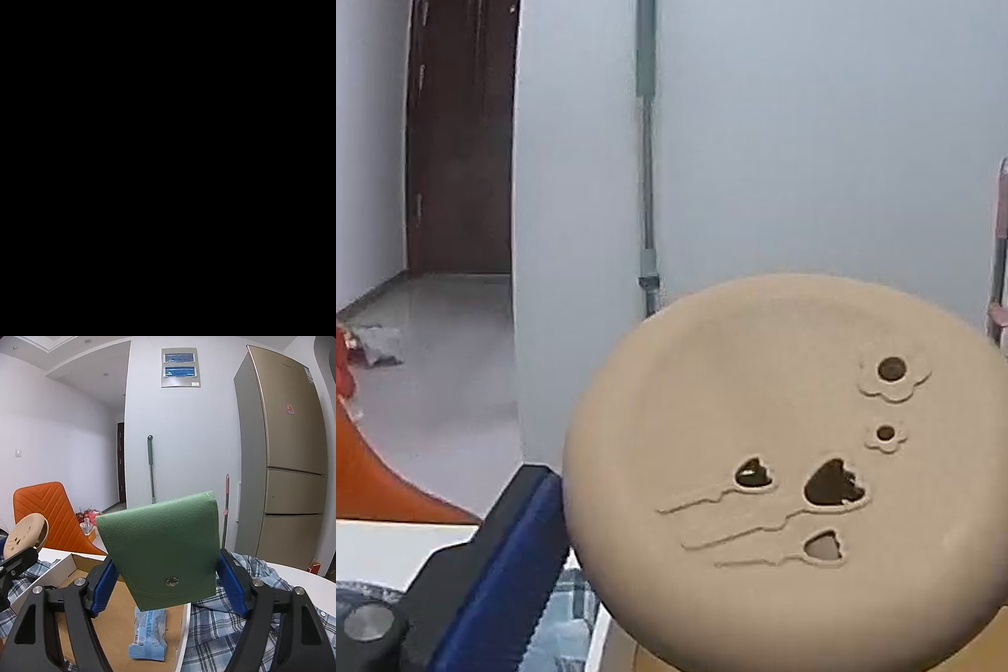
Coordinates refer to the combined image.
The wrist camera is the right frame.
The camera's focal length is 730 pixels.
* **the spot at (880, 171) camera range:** 48.7 in
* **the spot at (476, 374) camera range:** 105.2 in
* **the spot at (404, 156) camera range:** 149.3 in
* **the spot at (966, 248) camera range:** 50.1 in
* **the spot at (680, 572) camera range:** 3.8 in
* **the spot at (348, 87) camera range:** 119.1 in
